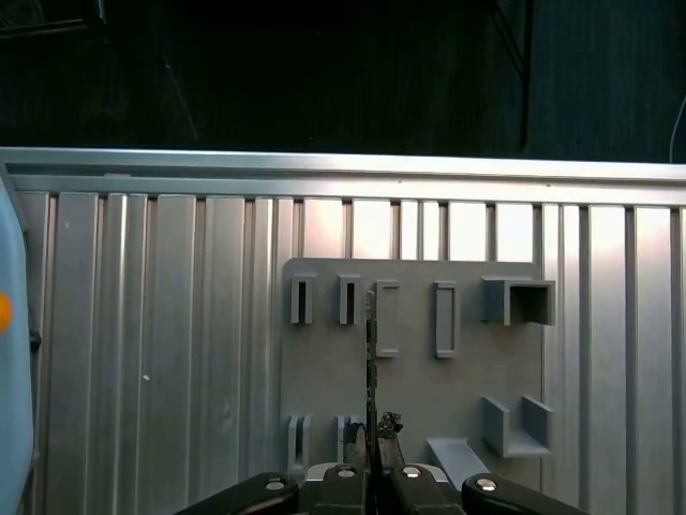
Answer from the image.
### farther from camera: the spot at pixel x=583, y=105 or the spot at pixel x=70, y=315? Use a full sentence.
Between the spot at pixel x=583, y=105 and the spot at pixel x=70, y=315, the greater distance from the camera belongs to the spot at pixel x=583, y=105.

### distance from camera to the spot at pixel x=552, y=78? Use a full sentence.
By my estimate, the spot at pixel x=552, y=78 is 117.6 cm from the camera.

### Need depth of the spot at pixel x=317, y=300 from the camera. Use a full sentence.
Relative to the camera, the spot at pixel x=317, y=300 sits at a depth of 33.5 cm.

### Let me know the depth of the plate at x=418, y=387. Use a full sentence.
In this image, the depth of the plate at x=418, y=387 is roughly 33.5 cm.

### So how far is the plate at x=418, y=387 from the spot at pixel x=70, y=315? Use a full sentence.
The straight-line distance between the plate at x=418, y=387 and the spot at pixel x=70, y=315 is 28.2 cm.

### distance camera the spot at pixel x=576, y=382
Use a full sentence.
The camera is separated from the spot at pixel x=576, y=382 by 34.5 cm.

